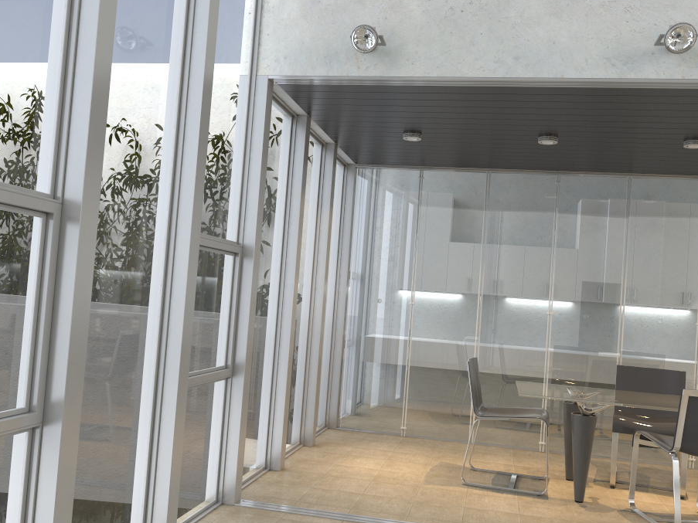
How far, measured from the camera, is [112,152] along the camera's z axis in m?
2.91

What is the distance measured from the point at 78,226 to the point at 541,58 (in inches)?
110

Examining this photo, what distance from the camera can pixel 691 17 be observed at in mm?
3855

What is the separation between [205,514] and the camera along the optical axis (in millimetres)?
4000

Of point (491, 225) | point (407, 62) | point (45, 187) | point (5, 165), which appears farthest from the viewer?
point (491, 225)

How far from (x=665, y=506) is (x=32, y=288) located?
14.7 feet

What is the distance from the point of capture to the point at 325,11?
4318 mm

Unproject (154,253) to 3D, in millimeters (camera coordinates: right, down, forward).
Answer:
(-934, -37, 3309)

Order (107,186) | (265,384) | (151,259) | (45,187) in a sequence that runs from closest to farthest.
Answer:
1. (45,187)
2. (107,186)
3. (151,259)
4. (265,384)

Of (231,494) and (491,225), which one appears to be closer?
(231,494)

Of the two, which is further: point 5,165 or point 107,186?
point 107,186

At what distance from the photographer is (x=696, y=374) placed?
622 cm

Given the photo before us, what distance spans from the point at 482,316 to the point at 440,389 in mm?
837

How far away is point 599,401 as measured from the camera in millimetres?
4731

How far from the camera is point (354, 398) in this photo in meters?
6.91

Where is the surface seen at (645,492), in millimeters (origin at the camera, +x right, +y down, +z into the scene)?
(2293, 1785, 5223)

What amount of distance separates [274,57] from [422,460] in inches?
137

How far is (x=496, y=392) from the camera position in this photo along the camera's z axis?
6.62 meters

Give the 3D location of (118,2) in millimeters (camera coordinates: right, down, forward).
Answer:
(-960, -1079, 2896)

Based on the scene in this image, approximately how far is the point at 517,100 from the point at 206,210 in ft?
7.00

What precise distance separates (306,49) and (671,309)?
422cm

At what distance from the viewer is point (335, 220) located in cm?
685
